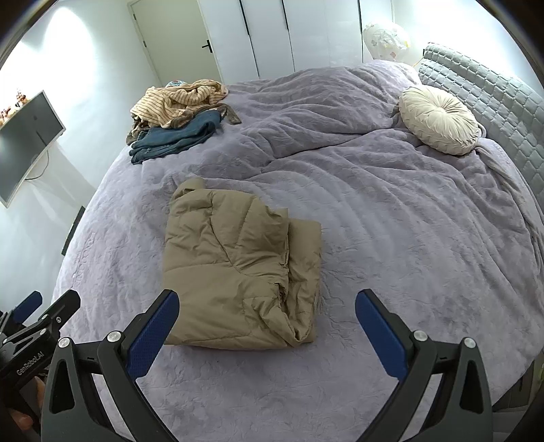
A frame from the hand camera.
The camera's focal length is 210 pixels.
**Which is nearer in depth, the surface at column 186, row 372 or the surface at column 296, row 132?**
surface at column 186, row 372

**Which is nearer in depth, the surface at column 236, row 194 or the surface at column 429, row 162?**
surface at column 236, row 194

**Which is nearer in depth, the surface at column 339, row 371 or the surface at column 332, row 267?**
surface at column 339, row 371

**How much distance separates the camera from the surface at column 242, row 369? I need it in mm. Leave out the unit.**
317

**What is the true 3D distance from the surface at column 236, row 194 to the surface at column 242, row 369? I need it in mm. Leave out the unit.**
324

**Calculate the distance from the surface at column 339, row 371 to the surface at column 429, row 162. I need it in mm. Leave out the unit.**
657

